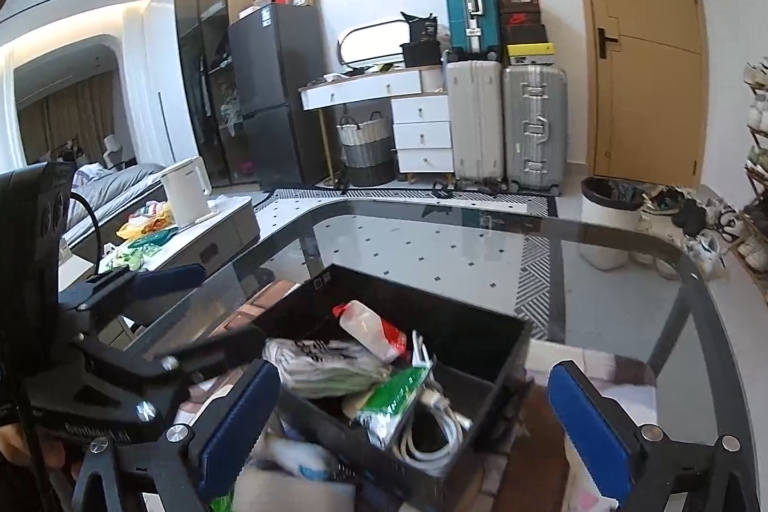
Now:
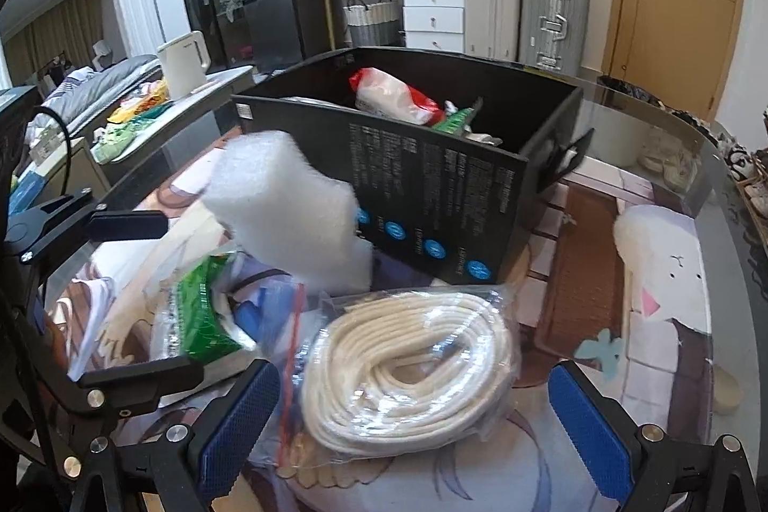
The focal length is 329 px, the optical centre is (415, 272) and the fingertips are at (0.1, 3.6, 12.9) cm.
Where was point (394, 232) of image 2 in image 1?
[368, 476]
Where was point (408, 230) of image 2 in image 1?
[379, 478]
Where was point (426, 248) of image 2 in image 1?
[393, 490]
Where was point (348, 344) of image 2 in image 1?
out of view
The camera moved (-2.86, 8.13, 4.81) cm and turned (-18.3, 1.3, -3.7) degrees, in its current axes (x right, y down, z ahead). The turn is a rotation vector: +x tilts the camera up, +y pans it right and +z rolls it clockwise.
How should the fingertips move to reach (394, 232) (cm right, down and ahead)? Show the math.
Same point in image 1: (368, 476)
Lens distortion: too large to triangulate
Depth by eye ≈ 15.2 cm
Right of the camera = (x - centre x) × depth / focal length = (394 - 415) × 15.2 / 329 = -1.0 cm
Down from the camera = (y - centre y) × depth / focal length = (232 - 272) × 15.2 / 329 = -1.8 cm
Offset = (right, down, depth) - fingertips = (-1.0, -1.8, 15.2) - (0.1, 3.6, 12.9) = (-1.1, -5.4, 2.3) cm
Between the fingers? no
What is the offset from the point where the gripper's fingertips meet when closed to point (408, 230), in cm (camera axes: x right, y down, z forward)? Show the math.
Same point in image 1: (379, 478)
Lens distortion: too large to triangulate
Depth by eye ≈ 14.6 cm
Right of the camera = (x - centre x) × depth / focal length = (408 - 415) × 14.6 / 329 = -0.3 cm
Down from the camera = (y - centre y) × depth / focal length = (230 - 272) × 14.6 / 329 = -1.9 cm
Offset = (right, down, depth) - fingertips = (-0.3, -1.9, 14.6) - (0.1, 3.6, 12.9) = (-0.4, -5.5, 1.7) cm
Between the fingers? no
